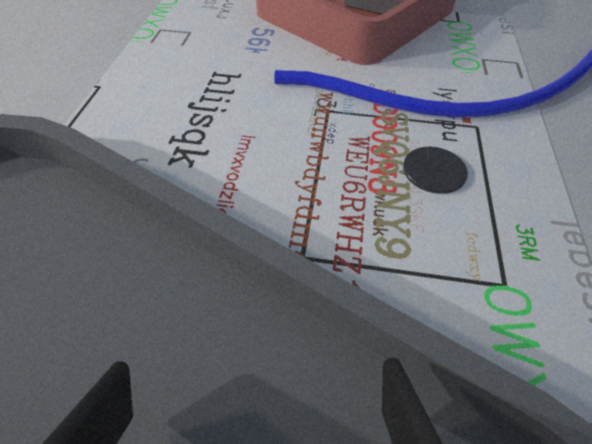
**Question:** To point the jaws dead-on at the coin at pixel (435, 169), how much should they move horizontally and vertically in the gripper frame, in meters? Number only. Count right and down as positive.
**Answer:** 0.067, -0.052

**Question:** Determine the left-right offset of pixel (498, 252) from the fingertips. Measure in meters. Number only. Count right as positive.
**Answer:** 0.081

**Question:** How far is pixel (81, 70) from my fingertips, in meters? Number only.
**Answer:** 0.193

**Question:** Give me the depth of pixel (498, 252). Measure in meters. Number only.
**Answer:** 0.145

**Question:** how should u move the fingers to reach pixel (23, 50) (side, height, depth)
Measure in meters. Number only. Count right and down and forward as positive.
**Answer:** -0.139, -0.116, 0.142

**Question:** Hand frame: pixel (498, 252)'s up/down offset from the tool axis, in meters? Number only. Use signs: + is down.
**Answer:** -0.024

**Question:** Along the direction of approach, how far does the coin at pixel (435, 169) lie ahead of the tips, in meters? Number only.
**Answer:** 0.074

